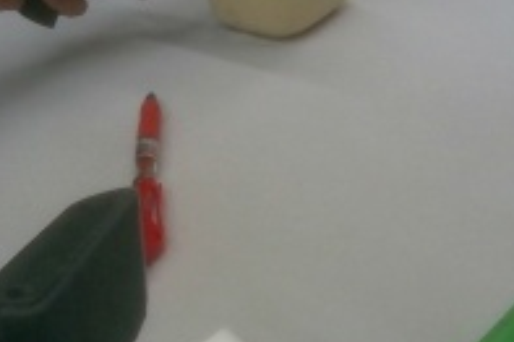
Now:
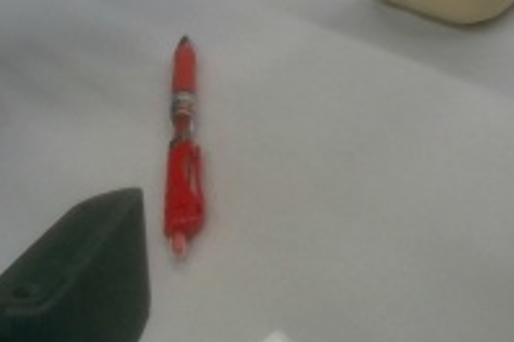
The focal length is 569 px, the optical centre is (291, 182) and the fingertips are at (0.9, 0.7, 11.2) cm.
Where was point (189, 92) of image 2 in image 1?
[153, 138]
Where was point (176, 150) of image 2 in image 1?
[138, 185]
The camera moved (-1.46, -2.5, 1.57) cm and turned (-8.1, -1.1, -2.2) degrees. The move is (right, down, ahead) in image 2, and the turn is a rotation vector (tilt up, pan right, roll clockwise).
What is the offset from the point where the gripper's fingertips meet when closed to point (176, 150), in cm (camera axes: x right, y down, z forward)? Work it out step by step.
Match in image 1: (138, 185)
Lens distortion: small
With the camera's turn undone = (138, 185) rotated by (8.1, 1.1, 2.2) degrees = (150, 99)
Shift in y = 99 − 150 = -51 px
Pixels from centre = 99 − 182 = -83 px
Depth = (focal length × move down − pixels from centre × move ahead) ÷ shift = (569 × (-2.5) − (-83) × 1.57) ÷ (-51) = (-1422.5 − (-130.31)) ÷ (-51) = -1292.19 ÷ (-51) = 25.3 cm
Right of the camera = (x − centre x) × depth ÷ focal length = (176 − 291) × 25.3 ÷ 569 = -5.1 cm
Down from the camera = (y − centre y) × depth ÷ focal length = (150 − 182) × 25.3 ÷ 569 = -1.4 cm
Offset = (right, down, depth) − fingertips = (-5.1, -1.4, 25.3) − (0.9, 0.7, 11.2) = (-6.0, -2.1, 14.1) cm
Is that point where the fingertips would close? no
